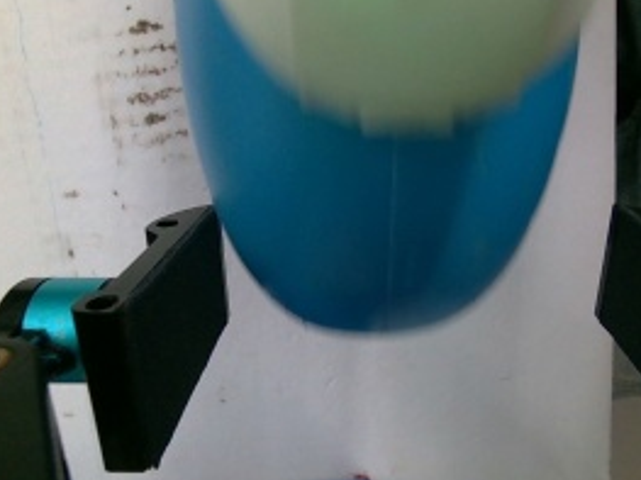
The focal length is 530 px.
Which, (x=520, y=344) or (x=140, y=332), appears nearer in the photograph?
(x=140, y=332)

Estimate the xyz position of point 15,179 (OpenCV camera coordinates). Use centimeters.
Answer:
(-15.9, -3.2, 29.0)

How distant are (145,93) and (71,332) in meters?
0.22

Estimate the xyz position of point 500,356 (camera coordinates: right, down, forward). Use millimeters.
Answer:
(101, 66, 290)

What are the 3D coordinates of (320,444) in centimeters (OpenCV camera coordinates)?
(0.1, 11.8, 30.8)

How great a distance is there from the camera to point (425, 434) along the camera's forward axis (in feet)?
0.99

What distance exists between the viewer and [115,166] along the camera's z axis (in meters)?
0.28

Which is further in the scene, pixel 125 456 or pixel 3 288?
pixel 3 288

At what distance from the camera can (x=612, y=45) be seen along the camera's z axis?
0.25 metres

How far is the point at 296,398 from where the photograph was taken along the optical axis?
303mm

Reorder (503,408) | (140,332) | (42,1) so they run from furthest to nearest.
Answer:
(503,408)
(42,1)
(140,332)

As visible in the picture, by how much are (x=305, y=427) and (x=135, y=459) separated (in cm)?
24.0

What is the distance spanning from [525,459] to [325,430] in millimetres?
118

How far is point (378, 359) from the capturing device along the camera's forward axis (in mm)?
295

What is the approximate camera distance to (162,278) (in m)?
0.08

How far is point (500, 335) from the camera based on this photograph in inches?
11.33

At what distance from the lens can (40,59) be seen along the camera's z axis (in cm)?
27.7

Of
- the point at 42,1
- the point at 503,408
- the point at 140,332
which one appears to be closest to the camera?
the point at 140,332

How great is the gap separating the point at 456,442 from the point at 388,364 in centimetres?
6.3

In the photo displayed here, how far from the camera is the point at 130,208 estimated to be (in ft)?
0.95

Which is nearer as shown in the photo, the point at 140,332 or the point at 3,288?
the point at 140,332

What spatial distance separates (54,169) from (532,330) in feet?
0.89

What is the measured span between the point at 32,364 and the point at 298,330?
23.0 cm
